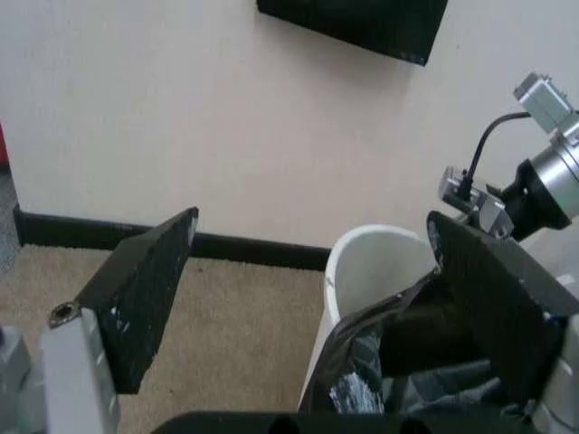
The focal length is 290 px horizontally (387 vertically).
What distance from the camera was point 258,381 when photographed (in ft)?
1.72

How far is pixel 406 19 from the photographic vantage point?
48.1 cm

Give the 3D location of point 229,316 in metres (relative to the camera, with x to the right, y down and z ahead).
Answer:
(-0.118, 0.149, 0.591)

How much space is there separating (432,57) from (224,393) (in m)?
0.59

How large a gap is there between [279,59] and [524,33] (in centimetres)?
47.4

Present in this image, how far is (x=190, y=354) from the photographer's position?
0.52 m

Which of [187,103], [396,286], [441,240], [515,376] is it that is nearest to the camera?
[515,376]

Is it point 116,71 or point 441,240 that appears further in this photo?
point 116,71

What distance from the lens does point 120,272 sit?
82 millimetres

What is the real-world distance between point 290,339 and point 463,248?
1.733ft

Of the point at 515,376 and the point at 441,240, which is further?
the point at 441,240

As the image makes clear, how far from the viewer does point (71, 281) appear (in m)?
0.54

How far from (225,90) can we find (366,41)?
0.25 meters

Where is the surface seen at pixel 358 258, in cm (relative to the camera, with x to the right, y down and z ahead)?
(9.4, 4.0, 39.2)

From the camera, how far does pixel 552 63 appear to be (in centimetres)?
59.2

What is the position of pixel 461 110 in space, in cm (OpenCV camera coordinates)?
(36.3, -16.8, 60.8)

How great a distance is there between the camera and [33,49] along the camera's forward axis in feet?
1.47

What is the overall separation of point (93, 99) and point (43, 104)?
3.06 inches

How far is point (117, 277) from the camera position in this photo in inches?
3.17

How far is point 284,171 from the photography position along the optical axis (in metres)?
0.61

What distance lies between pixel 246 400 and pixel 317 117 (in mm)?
405

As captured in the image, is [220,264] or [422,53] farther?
[220,264]

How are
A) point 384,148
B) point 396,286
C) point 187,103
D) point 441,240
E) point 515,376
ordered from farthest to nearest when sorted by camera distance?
1. point 384,148
2. point 187,103
3. point 396,286
4. point 441,240
5. point 515,376
